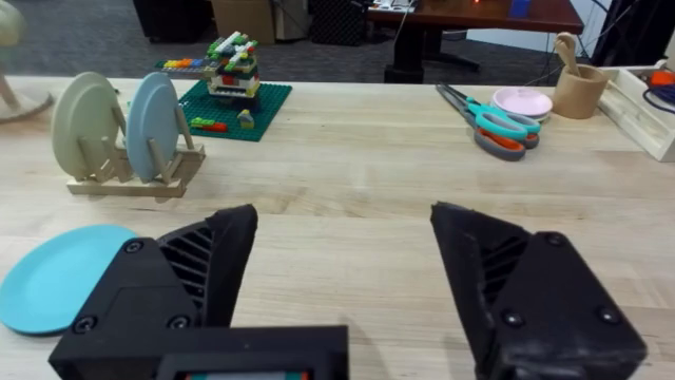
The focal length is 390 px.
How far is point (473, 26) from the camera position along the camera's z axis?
3.983 ft

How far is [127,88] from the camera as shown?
0.63 meters

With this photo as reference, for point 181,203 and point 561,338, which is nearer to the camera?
point 561,338

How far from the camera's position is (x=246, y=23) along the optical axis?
2.97m

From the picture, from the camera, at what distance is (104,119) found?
16.77 inches

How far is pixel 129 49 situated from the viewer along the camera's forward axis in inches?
117.55

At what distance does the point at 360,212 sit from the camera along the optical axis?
405mm

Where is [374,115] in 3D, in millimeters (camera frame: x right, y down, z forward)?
(48, -100, 559)

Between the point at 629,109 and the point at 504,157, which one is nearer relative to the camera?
the point at 504,157

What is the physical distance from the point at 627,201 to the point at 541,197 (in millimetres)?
90

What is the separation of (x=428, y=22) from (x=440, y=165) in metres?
0.93

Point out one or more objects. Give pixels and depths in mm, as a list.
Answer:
- wooden cup (579,89): 519 mm
- upright blue plate (153,126): 390 mm
- pink dish (522,101): 539 mm

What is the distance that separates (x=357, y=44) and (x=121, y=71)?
5.573 feet

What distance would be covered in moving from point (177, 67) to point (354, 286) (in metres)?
0.40

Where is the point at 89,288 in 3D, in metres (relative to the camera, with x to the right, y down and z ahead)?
(-0.217, 0.089, 0.330)

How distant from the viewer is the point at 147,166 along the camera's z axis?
39.6cm

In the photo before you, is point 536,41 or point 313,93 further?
point 536,41

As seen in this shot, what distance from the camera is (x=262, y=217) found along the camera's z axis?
1.315 ft
